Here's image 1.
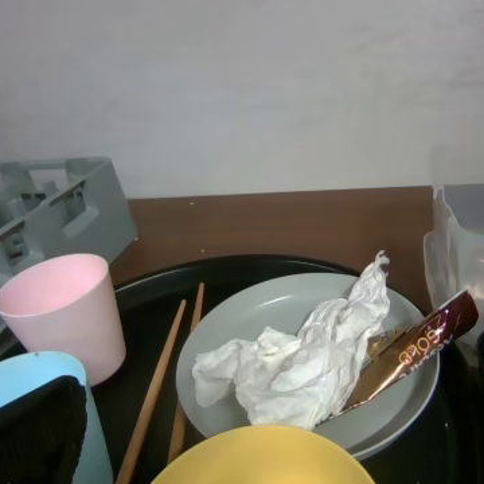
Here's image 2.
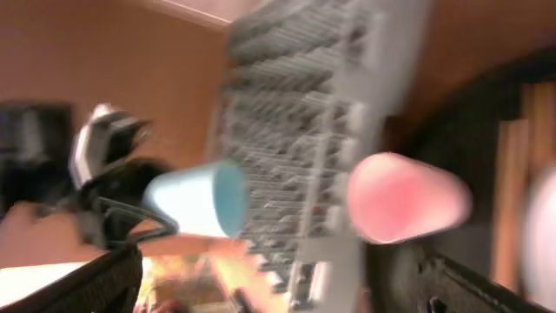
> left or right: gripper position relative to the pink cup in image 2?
left
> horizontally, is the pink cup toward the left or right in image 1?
left
